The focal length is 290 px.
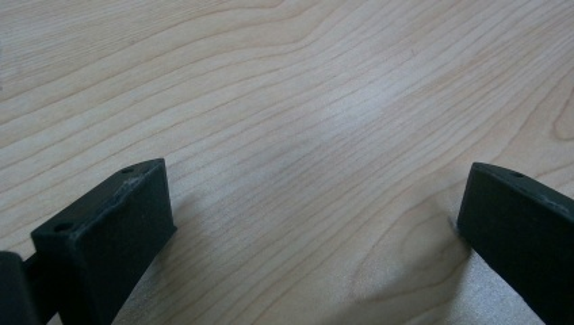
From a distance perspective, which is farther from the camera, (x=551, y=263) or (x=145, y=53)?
(x=145, y=53)

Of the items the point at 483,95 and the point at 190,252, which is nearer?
the point at 190,252

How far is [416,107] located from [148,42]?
0.390 ft

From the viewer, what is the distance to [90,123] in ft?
0.370

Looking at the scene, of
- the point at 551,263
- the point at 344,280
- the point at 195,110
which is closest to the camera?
the point at 551,263

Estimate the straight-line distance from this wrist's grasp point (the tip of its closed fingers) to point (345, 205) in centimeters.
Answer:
1.7

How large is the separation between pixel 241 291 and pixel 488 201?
74 mm

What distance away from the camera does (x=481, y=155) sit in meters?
0.110

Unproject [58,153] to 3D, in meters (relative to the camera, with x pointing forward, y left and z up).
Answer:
(0.107, 0.084, 0.003)

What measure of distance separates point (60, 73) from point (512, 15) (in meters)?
0.206

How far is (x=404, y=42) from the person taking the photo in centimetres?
13.2

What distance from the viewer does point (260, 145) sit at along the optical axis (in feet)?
0.360

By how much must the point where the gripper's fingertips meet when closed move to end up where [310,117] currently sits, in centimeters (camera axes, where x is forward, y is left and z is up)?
(0.3, 0.1, 2.4)

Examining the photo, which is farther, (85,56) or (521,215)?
(85,56)

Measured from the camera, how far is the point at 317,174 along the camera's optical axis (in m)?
0.106

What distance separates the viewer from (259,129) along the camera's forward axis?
113mm

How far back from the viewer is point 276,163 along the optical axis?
0.107 meters

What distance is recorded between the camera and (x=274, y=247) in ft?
0.311

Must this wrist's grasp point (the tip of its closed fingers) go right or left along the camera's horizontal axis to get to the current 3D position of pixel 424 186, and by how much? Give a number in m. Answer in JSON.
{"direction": "right", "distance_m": 0.039}

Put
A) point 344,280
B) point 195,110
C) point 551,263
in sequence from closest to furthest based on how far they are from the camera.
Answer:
1. point 551,263
2. point 344,280
3. point 195,110

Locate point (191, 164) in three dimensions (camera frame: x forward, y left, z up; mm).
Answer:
(106, 34, -1)

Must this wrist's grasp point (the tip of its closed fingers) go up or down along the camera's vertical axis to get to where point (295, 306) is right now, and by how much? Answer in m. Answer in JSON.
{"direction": "down", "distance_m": 0.037}

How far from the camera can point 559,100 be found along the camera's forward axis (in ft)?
0.390

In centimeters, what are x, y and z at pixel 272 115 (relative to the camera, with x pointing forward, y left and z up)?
(11.5, 0.5, 1.8)

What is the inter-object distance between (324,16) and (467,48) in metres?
0.067

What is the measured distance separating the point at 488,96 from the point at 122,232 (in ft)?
0.454

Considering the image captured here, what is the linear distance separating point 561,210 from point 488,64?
0.090 metres
